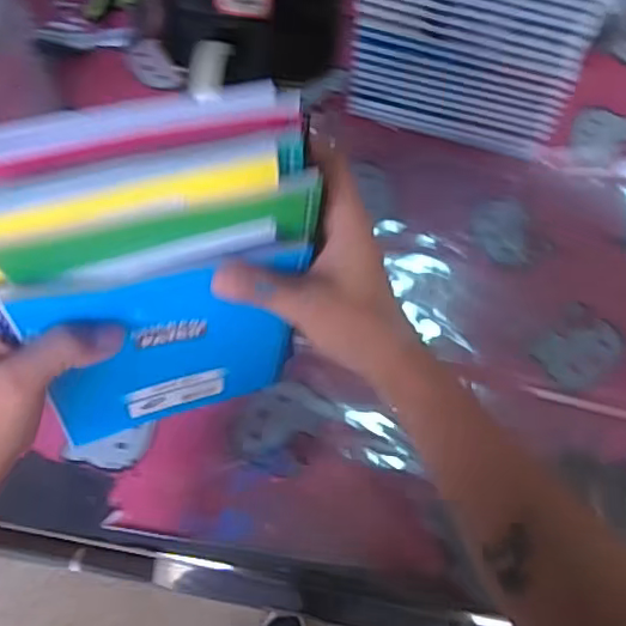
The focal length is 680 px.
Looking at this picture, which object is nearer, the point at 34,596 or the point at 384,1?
the point at 384,1

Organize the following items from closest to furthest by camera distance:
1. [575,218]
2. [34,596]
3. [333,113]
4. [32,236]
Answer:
[32,236] < [575,218] < [333,113] < [34,596]

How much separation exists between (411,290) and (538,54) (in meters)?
0.245

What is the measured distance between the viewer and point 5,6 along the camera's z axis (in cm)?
55.8

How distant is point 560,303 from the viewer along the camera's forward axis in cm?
62.9

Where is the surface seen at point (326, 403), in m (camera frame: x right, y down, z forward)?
(0.013, 0.080, 0.607)

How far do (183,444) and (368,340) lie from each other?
291mm

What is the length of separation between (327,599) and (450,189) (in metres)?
0.397

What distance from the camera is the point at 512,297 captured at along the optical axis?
645mm

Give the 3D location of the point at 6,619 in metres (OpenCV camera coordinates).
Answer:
(-0.567, 0.568, 1.315)

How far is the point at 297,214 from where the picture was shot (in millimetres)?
324

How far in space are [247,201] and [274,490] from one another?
15.24 inches

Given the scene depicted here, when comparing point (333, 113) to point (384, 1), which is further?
point (333, 113)

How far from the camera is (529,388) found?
1.997 ft

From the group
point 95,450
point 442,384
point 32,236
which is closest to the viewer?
point 32,236

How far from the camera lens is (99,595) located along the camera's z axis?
54.22 inches

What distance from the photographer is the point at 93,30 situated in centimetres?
74.8

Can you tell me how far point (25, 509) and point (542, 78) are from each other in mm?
578

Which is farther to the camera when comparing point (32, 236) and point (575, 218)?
point (575, 218)

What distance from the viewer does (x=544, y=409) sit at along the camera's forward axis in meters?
0.602

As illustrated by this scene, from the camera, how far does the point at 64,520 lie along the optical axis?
556mm

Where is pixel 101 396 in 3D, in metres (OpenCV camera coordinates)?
(-0.132, 0.052, 0.435)

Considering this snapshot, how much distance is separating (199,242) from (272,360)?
0.164 m
